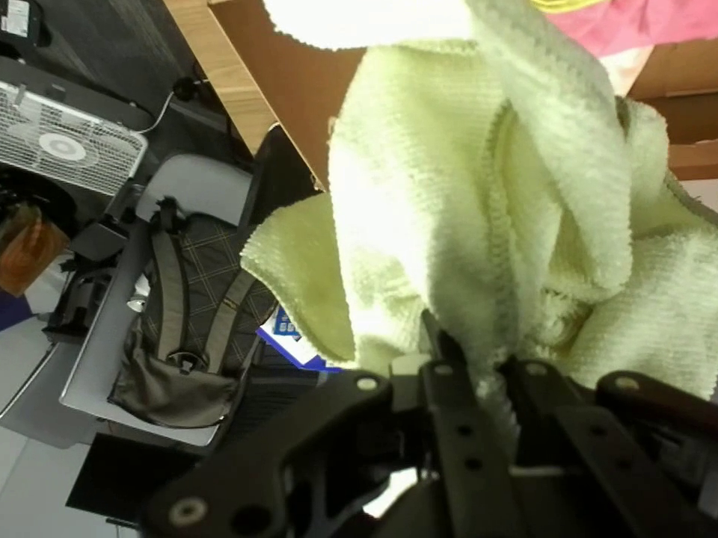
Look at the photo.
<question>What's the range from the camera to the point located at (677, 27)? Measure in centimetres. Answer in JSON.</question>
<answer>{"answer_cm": 46.9}</answer>
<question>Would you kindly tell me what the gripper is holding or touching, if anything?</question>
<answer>A pale yellow-green cloth.</answer>
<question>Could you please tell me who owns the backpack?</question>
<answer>I'm sorry, but the photo doesn't show who owns it.</answer>
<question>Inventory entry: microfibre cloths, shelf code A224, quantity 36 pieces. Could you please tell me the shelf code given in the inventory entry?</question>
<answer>The shelf code is A224.</answer>
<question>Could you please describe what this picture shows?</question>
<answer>A black gripper is in front of a pale yellow-green cloth, with brown cardboard and pink fabric near the top and a dark backpack on a grey chair to the left.</answer>
